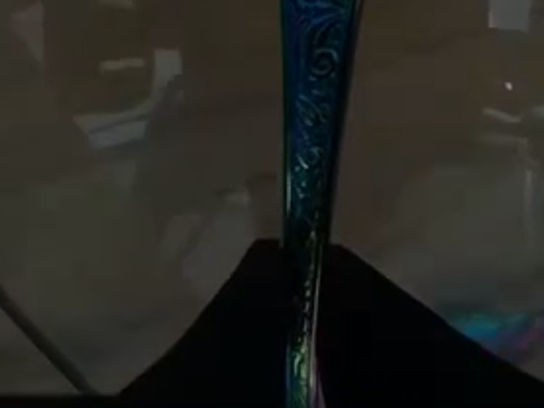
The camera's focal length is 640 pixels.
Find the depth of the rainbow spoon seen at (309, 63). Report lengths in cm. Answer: 8.9cm
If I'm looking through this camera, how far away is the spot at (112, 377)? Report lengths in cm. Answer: 22.2cm
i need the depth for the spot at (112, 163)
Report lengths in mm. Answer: 181mm
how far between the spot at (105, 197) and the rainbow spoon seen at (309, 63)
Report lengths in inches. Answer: 4.4in
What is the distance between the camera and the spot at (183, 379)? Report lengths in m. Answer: 0.062m
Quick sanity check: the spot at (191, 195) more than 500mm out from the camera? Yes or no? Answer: no
